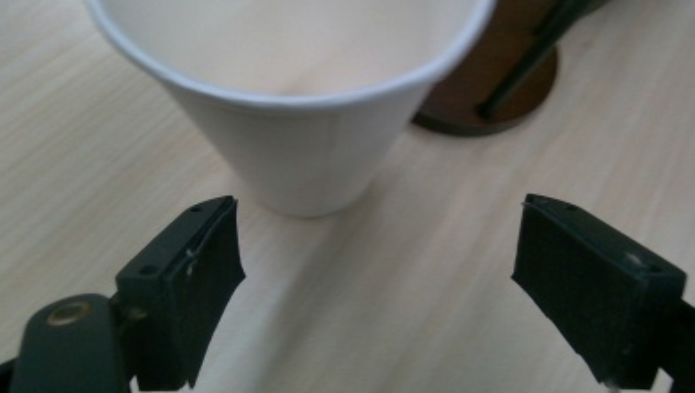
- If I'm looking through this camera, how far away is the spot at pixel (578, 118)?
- 0.204 m.
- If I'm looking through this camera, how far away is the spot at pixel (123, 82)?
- 0.187 m.
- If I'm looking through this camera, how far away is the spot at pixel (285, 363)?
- 0.150 m.
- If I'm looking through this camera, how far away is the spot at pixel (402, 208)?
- 0.177 m.
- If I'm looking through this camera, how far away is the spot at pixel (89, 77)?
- 0.186 m.
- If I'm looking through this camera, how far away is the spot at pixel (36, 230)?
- 0.159 m.
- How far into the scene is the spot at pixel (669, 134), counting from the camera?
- 0.206 m.
